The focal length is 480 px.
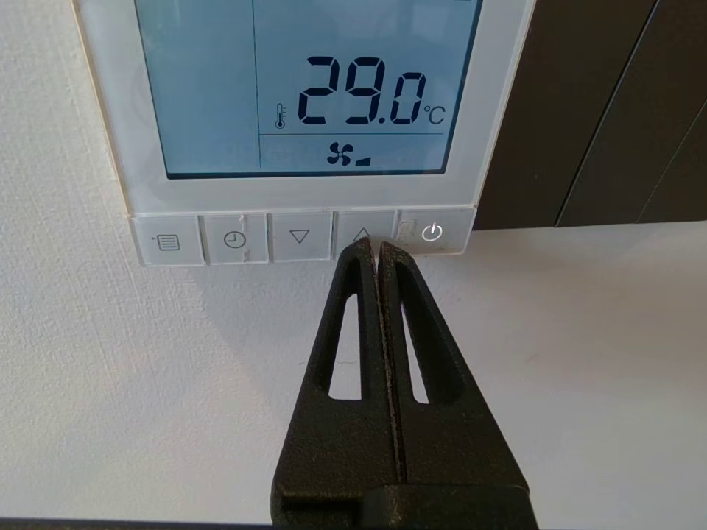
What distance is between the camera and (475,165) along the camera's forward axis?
113 millimetres

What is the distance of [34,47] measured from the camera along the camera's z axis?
98 mm

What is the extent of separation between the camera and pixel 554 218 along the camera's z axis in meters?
0.140

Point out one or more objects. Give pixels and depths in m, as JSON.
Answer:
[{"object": "wall control panel", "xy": [306, 104], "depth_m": 0.098}, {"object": "buttons", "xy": [300, 237], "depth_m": 0.118}]

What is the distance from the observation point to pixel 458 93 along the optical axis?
0.334 ft

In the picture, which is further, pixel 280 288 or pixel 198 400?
pixel 198 400

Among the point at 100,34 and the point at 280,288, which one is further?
the point at 280,288

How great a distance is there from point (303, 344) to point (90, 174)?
0.087 meters

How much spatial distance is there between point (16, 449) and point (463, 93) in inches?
7.83

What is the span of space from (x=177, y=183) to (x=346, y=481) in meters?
0.071

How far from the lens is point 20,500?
0.631 ft

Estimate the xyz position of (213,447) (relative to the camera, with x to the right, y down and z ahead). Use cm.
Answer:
(-5.9, 7.7, 19.7)

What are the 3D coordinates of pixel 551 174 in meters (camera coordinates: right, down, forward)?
(0.052, -0.024, 0.129)

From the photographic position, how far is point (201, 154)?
0.329 ft

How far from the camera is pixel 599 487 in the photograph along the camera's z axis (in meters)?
0.289

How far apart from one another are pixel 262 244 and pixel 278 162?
22 millimetres

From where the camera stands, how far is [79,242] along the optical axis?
128mm

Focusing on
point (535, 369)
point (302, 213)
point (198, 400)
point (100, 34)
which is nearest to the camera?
point (100, 34)
